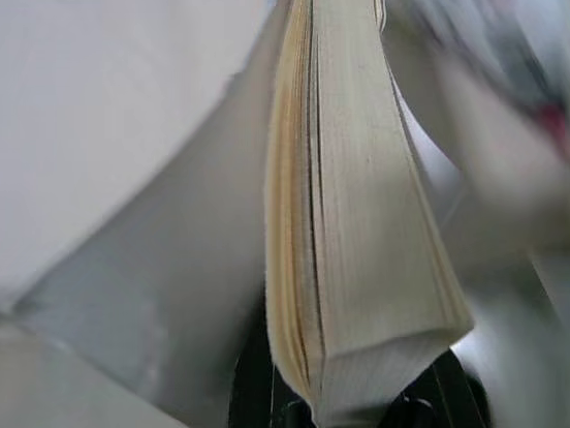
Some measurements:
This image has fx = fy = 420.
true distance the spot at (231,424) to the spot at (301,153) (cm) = 4.5
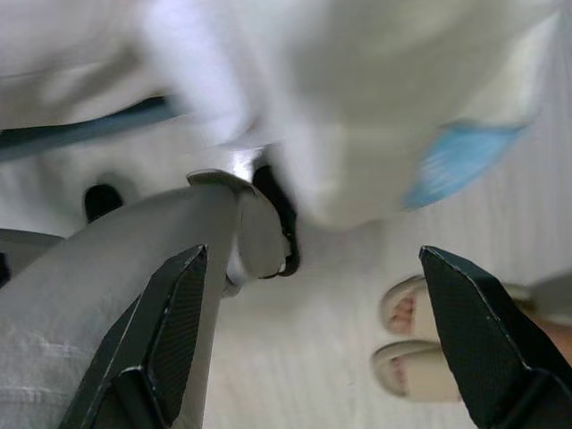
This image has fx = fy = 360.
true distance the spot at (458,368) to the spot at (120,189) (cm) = 61.8
